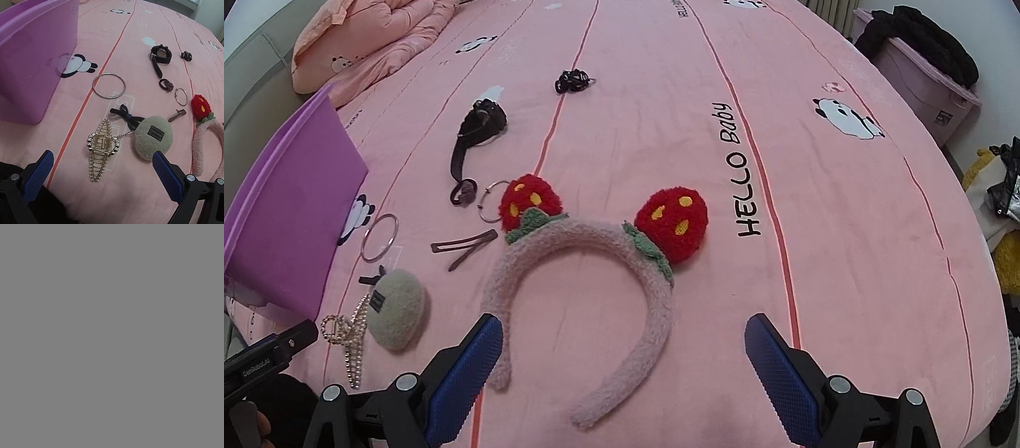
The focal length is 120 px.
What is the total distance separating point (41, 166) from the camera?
78mm

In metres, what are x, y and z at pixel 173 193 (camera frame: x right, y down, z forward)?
(0.045, 0.056, 0.064)

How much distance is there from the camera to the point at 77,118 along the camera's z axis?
0.220 metres

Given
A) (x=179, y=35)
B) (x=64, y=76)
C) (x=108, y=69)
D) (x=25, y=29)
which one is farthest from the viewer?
(x=179, y=35)

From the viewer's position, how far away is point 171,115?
249 millimetres

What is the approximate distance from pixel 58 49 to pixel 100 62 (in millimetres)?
122

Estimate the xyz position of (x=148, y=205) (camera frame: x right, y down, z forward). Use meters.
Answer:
(0.067, 0.158, 0.158)

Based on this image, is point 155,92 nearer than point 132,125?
No

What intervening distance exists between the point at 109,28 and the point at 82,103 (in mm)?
378

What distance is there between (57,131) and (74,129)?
0.032 m

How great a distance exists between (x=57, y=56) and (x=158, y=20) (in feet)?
2.439

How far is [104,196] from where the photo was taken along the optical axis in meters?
0.161

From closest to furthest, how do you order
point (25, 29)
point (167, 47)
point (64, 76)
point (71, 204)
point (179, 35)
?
1. point (25, 29)
2. point (71, 204)
3. point (64, 76)
4. point (167, 47)
5. point (179, 35)

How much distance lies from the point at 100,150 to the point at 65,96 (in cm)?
13.4

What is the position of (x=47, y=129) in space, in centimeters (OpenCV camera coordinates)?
(-11.9, 3.1, 20.2)

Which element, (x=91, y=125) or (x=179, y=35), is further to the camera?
(x=179, y=35)

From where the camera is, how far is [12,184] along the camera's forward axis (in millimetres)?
46

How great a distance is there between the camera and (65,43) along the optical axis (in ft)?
0.774

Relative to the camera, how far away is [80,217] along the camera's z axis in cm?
13.9

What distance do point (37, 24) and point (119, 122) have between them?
8.08 inches

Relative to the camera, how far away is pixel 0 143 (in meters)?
0.170

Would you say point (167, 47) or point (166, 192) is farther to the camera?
point (167, 47)

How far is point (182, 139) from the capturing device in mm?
223
